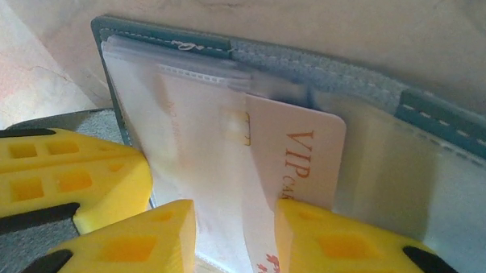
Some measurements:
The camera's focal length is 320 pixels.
Input: Shift needed to aim at the pale credit card at (302, 151), excluding any forward motion?
Output: right: 0.016 meters; up: 0.026 meters
